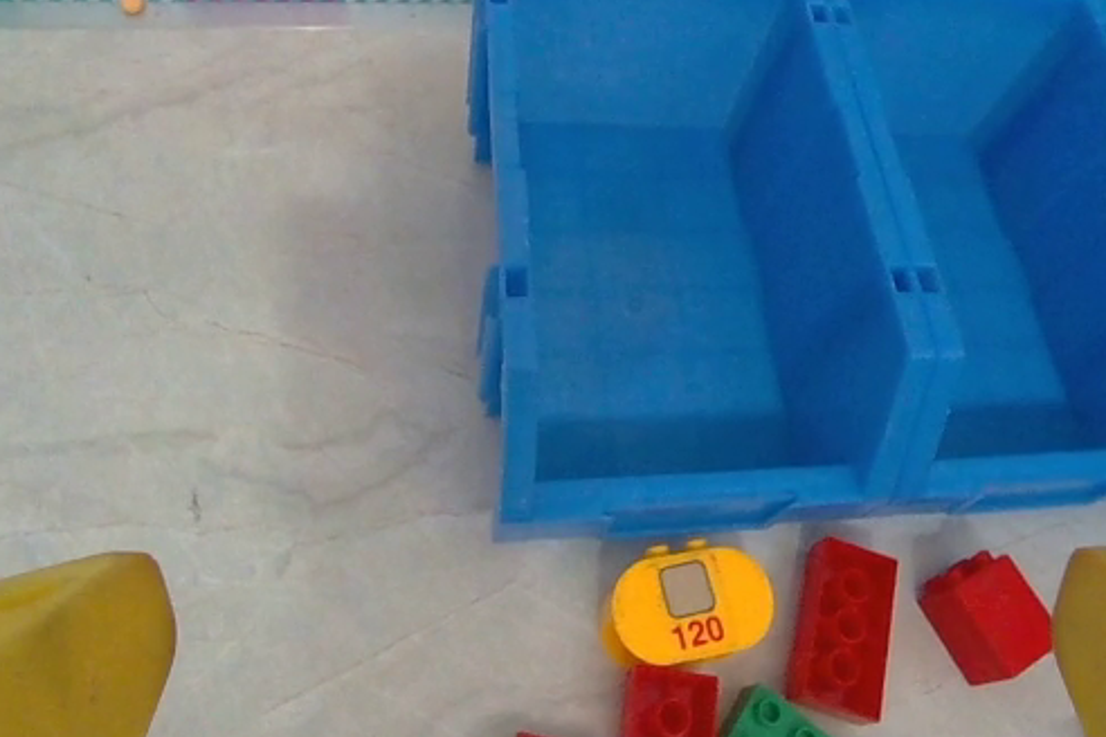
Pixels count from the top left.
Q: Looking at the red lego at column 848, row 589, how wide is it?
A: about 3.7 centimeters
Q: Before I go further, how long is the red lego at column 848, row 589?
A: about 6.5 centimeters
